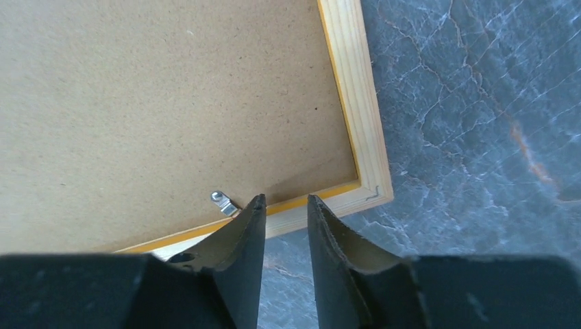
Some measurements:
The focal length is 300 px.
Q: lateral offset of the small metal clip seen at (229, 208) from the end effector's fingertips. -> Laterally, the small metal clip seen at (229, 208) lies away from the gripper tips by 3.2 centimeters left.
